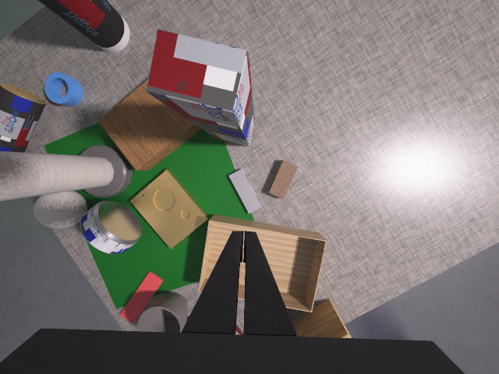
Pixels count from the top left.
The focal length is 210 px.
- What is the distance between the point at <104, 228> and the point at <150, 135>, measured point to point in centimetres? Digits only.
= 15.0
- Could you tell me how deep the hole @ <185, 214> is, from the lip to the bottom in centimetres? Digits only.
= 0.4
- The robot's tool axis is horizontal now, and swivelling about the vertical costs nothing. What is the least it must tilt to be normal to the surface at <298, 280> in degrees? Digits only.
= 90
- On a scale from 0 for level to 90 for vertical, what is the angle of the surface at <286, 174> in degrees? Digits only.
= 0
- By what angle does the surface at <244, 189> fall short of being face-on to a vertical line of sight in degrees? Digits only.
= 0
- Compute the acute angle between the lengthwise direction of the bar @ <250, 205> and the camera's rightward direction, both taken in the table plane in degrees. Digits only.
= 62
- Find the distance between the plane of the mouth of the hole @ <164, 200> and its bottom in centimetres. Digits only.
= 0.4
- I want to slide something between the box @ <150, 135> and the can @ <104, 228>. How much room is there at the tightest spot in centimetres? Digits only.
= 7.0
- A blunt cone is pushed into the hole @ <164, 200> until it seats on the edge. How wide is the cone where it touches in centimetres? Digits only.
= 3.9
